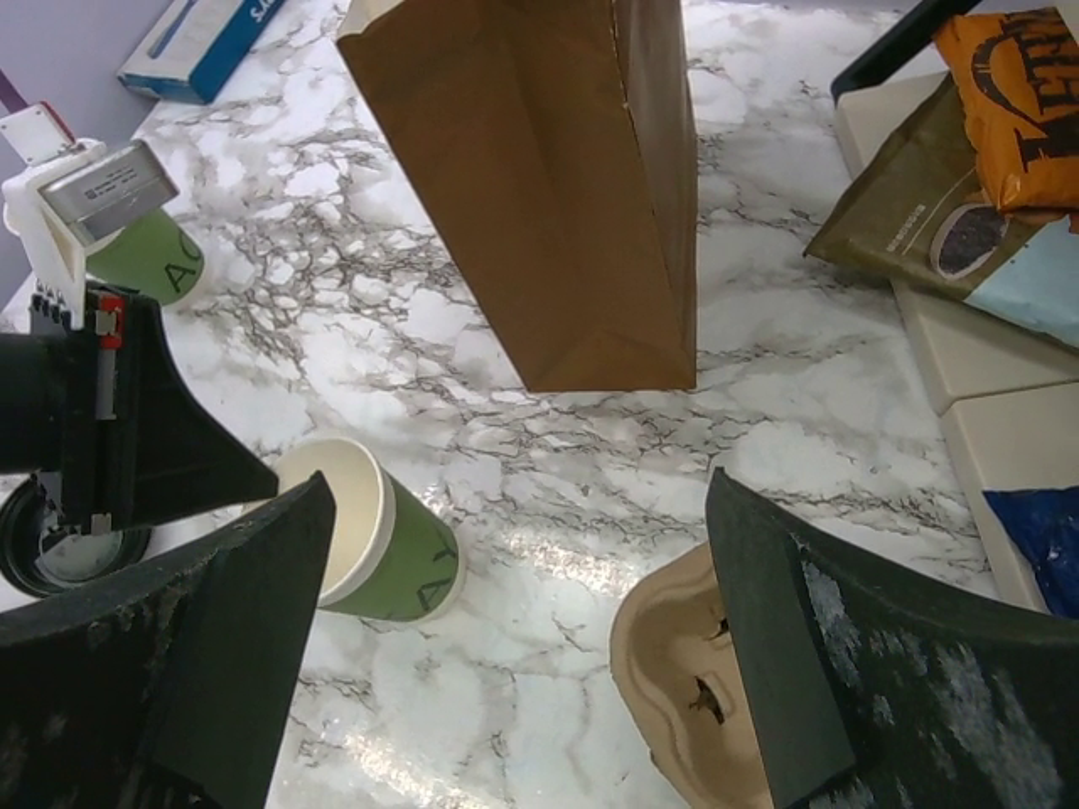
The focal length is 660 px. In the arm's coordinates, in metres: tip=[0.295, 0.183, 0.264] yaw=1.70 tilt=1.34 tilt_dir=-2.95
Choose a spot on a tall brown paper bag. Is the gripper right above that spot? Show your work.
Tall brown paper bag: pixel (533, 118)
Spot straight below the gripper: (622, 609)
Offset right in the image ≈ -0.007 m
Offset up in the image ≈ 0.170 m
Image right, in the arm's axes = (cos(yaw), sin(yaw)) = (cos(1.70), sin(1.70)) = (-0.129, 0.992)
Image up, in the arm's axes = (-sin(yaw), cos(yaw)) = (-0.992, -0.129)
Move = offset right · image right + offset up · image up = -0.007 · (-0.129, 0.992) + 0.170 · (-0.992, -0.129) = (-0.168, -0.029) m
Goal = tip + move = (0.295, 0.183) + (-0.168, -0.029) = (0.127, 0.154) m
Distance to move = √((-0.168)² + (-0.029)²) = 0.170 m
Lined up (within 0.02 m)? 0.170 ≥ 0.02, so no
